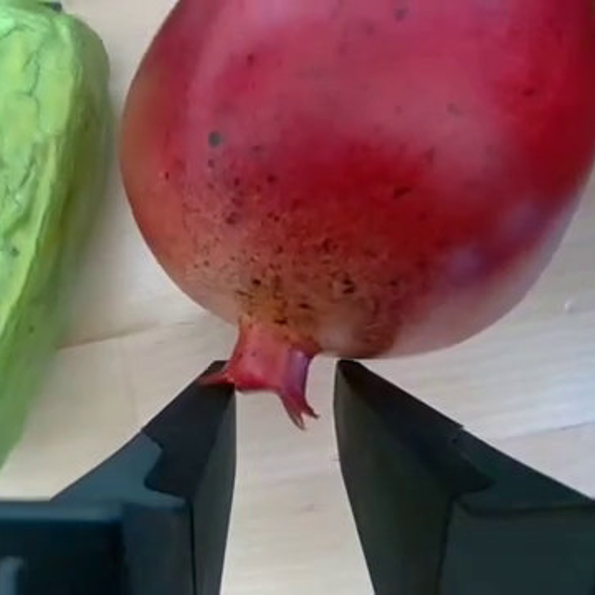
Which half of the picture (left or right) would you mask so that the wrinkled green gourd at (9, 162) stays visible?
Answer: Right.
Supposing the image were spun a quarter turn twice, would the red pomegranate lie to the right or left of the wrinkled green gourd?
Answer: Left.
